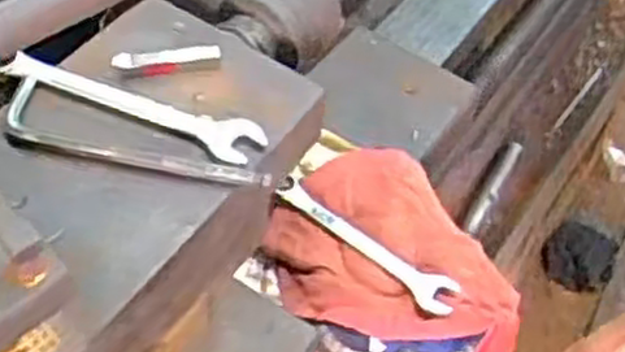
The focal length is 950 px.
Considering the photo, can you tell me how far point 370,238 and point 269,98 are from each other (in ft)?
0.485

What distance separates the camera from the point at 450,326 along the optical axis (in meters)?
0.612

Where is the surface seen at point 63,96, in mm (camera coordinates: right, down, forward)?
(-141, -45, 540)

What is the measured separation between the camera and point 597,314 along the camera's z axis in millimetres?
1644

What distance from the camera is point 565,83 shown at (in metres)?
1.459

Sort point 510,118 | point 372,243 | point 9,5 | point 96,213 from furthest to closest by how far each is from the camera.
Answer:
point 510,118 > point 372,243 > point 96,213 > point 9,5

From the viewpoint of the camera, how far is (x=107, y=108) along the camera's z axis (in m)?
0.539

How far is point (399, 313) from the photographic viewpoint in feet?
2.004

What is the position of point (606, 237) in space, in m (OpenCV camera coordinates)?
(0.544, 0.113, 1.760)

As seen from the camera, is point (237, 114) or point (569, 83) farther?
point (569, 83)

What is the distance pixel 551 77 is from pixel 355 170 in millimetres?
849

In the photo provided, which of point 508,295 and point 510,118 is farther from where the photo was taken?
point 510,118

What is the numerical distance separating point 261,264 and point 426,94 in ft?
0.735

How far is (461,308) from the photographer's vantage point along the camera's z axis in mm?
622

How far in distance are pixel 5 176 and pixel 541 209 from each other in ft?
4.443

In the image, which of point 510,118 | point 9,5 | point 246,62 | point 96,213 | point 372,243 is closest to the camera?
point 9,5

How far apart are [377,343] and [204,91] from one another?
19.1cm

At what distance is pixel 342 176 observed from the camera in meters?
0.683

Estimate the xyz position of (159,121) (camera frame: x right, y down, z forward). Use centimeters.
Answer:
(-8.6, -3.1, 53.6)

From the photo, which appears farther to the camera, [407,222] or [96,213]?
[407,222]

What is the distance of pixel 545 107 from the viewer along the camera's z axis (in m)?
1.417

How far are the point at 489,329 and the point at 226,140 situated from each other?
221mm

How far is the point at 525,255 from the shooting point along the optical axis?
1.706 meters
